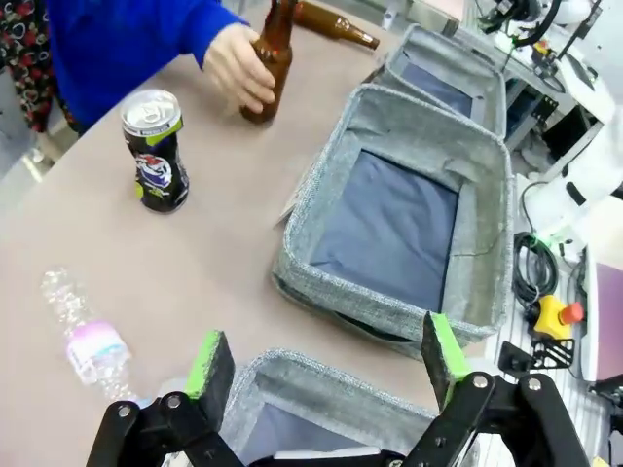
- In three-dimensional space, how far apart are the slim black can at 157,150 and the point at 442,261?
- 35.2cm.
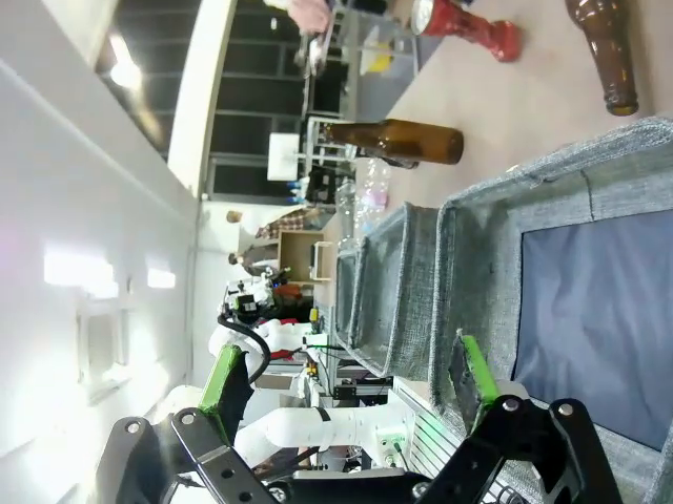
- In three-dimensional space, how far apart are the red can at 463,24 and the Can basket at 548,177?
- 19.8cm.
